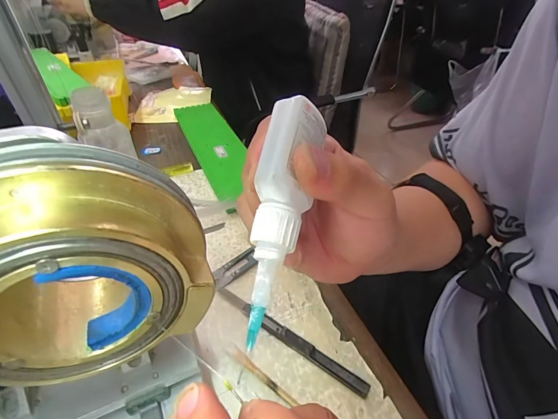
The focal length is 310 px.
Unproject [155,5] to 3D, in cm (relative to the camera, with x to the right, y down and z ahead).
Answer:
(-22.6, -37.5, 57.3)

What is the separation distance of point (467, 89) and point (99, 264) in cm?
173.5

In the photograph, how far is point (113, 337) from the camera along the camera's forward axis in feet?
0.506

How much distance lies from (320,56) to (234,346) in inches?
33.97

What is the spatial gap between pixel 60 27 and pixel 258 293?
0.952m

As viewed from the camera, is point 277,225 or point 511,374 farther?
point 511,374

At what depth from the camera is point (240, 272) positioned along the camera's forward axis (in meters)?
0.330

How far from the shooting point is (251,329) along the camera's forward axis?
0.130 metres

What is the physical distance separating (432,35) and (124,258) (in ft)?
6.168

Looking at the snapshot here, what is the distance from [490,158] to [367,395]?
22.9 centimetres

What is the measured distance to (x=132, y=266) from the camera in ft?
0.431

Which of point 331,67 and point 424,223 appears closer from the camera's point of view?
point 424,223

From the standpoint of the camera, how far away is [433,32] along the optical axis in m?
1.545

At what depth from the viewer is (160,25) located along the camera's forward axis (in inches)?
23.48

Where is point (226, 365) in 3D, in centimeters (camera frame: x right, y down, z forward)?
(-4.4, 12.9, 25.8)

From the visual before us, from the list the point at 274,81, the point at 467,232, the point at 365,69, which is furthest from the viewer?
the point at 365,69

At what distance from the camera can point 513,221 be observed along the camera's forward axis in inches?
12.05

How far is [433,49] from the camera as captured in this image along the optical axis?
61.37 inches

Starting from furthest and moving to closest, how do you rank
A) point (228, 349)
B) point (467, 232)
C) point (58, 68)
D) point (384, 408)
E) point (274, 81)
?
point (274, 81)
point (58, 68)
point (467, 232)
point (228, 349)
point (384, 408)

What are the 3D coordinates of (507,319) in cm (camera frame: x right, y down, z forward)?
(19.0, 9.1, 25.9)

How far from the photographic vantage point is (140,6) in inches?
22.24

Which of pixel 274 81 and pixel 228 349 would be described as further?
pixel 274 81

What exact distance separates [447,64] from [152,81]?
4.508ft
